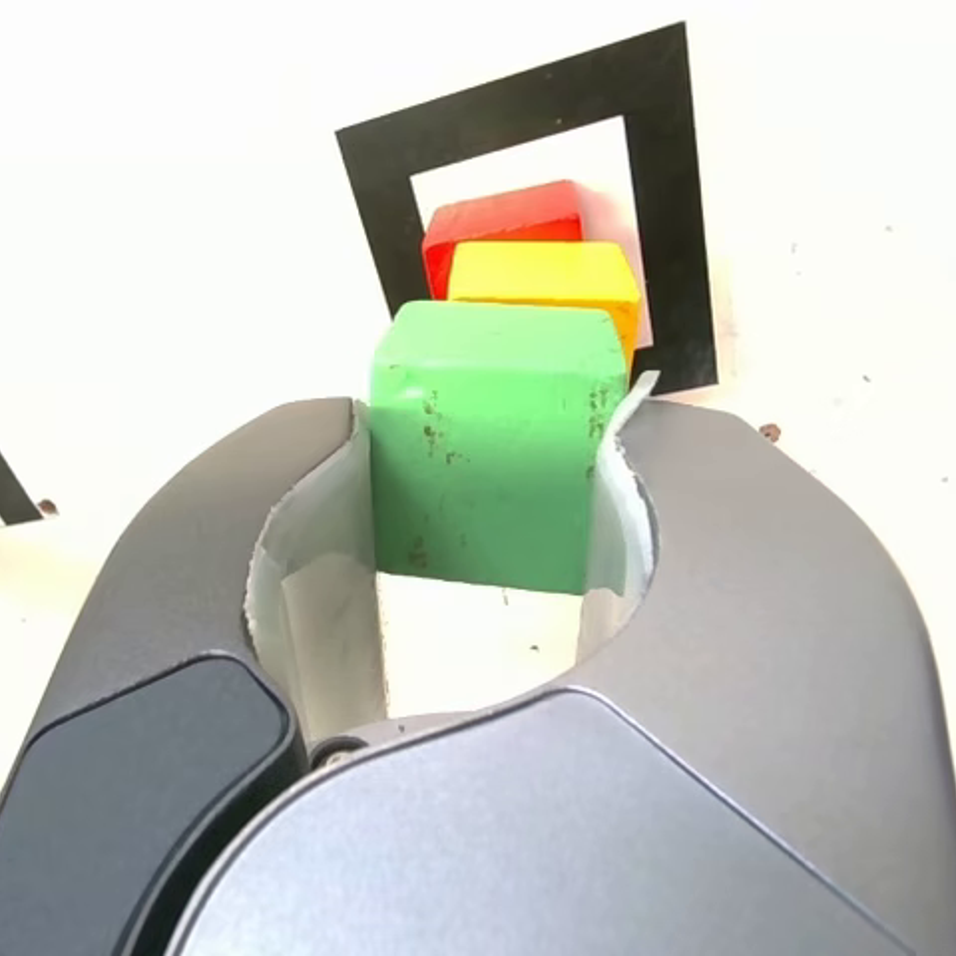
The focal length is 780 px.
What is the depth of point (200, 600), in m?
0.081
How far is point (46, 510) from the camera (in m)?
0.326
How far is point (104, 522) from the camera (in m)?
0.324
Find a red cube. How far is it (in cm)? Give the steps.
Location: (544, 214)
Endpoints: (424, 260), (580, 194)
Apparent span = sqrt((580 - 424)^2 + (260 - 194)^2) = 169 px
Physical span: about 4.6 cm
Distance from the camera = focal length * physical span / apparent span = 780 * 4.6 / 169 = 21.2 cm
